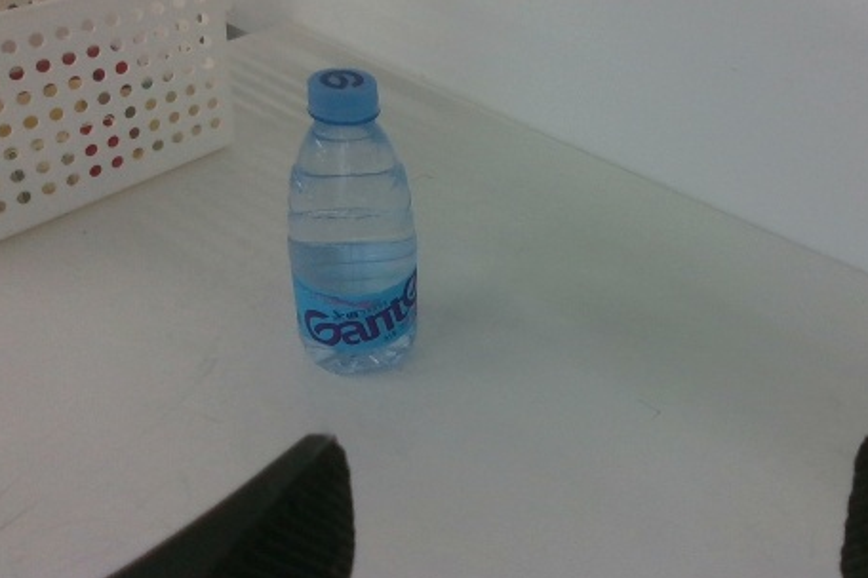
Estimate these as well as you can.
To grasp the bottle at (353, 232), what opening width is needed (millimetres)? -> 60mm.
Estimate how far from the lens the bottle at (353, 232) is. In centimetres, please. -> 41.5cm.
